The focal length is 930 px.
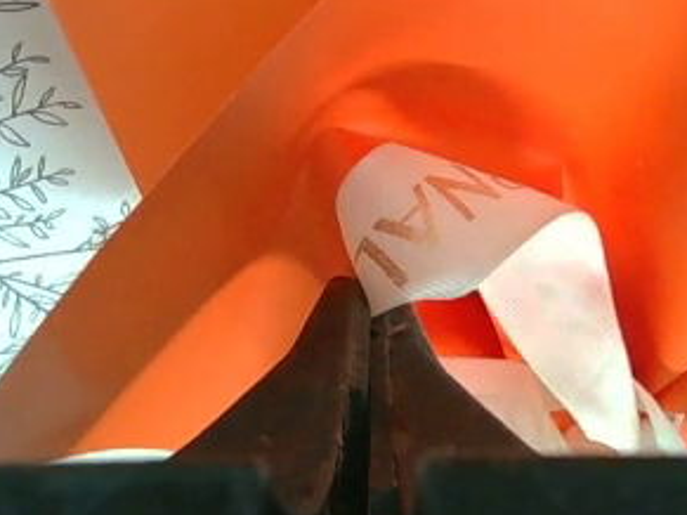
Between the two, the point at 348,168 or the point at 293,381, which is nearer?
the point at 293,381

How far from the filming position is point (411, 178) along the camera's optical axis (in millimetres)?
135

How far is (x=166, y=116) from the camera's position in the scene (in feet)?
0.548

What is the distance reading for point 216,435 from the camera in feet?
0.290

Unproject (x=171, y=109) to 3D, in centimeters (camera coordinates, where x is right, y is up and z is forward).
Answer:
(-3.1, 2.7, 16.7)

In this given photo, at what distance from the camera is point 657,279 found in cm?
17.1

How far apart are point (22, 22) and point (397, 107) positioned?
62 millimetres

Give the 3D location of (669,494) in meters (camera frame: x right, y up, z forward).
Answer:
(0.012, -0.008, 0.034)

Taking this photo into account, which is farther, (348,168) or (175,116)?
(175,116)

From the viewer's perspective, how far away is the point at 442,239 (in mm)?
130

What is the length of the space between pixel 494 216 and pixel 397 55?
1.20 inches

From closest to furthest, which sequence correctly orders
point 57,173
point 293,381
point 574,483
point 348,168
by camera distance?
point 574,483
point 293,381
point 348,168
point 57,173

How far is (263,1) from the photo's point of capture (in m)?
0.163

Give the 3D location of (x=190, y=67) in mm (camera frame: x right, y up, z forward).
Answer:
(-27, 34, 163)

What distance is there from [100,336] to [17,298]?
40 millimetres

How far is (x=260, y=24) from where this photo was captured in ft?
0.542

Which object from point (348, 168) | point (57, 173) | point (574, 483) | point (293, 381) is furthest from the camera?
point (57, 173)

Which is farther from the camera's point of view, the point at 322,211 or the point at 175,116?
the point at 175,116

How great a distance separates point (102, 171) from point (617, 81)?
9.3 centimetres

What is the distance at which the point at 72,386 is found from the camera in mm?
143

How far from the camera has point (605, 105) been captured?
6.32 inches

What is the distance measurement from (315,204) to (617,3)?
6.1 cm

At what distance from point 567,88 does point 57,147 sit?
8.9 centimetres
